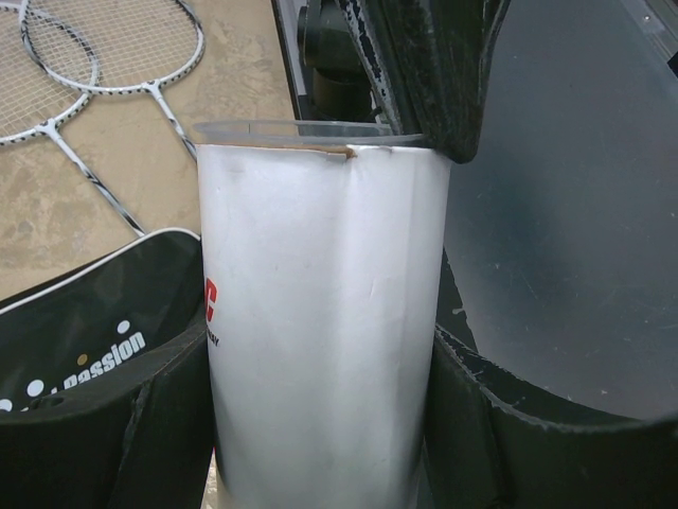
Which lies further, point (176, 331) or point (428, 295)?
point (176, 331)

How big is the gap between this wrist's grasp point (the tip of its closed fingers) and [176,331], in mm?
209

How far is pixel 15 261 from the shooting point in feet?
1.22

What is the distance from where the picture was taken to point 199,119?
46.1 cm

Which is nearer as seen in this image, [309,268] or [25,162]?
[309,268]

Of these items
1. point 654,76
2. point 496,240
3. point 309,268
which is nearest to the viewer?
point 309,268

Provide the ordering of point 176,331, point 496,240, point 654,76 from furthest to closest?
point 654,76 → point 496,240 → point 176,331

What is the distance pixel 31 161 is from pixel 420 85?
0.48 m

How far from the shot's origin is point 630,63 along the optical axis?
554 millimetres

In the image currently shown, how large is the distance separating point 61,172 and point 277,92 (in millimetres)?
245

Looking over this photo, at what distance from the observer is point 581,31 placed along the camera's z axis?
574 mm

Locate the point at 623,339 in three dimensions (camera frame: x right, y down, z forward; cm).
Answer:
(25.8, 7.6, 37.9)

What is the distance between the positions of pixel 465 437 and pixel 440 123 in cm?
6.4

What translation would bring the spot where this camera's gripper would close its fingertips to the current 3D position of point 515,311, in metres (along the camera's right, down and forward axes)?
(0.167, 0.025, 0.236)

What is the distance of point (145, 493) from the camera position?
80 mm

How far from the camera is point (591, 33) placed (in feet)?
1.88

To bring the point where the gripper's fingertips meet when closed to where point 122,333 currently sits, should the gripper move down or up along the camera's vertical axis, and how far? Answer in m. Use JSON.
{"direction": "down", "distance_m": 0.035}

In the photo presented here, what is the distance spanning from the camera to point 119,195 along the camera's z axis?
1.345 ft

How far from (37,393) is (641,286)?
54.0cm

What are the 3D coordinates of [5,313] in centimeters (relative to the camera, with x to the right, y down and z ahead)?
(-27.2, 4.4, 32.6)

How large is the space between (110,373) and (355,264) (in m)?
0.06

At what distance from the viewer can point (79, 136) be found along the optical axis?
0.44 m

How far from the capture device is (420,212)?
0.09 m

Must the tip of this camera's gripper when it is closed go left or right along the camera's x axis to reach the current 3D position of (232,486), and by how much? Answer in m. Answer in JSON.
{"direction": "left", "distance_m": 0.020}

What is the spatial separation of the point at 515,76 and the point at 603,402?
0.39 meters

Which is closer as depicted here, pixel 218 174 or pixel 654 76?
pixel 218 174

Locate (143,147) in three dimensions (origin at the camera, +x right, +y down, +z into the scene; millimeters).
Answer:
(-216, -117, 437)
